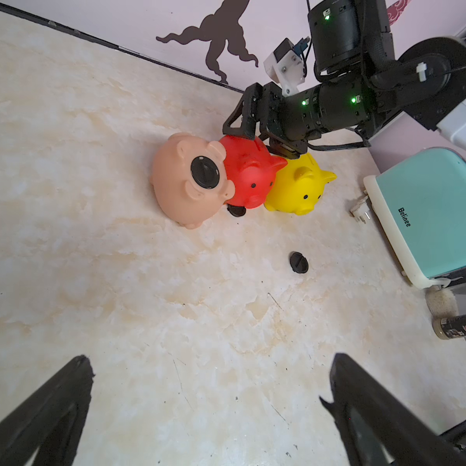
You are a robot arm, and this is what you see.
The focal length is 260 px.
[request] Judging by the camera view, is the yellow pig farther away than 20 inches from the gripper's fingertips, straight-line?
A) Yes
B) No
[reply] B) No
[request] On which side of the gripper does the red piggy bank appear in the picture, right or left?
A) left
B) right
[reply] B) right
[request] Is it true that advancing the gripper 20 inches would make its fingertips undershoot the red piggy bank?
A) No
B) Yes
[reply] A) No
